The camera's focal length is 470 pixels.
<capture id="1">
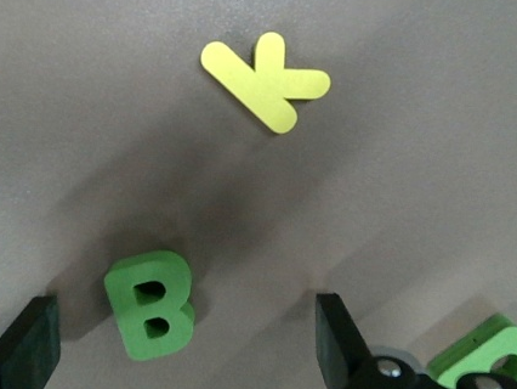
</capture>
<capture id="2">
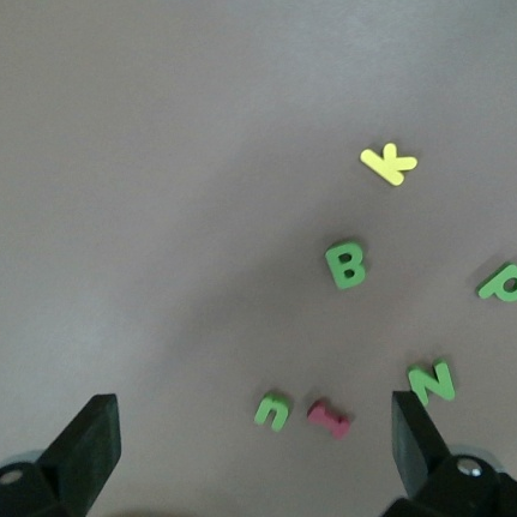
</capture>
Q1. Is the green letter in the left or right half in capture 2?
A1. right

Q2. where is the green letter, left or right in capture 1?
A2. left

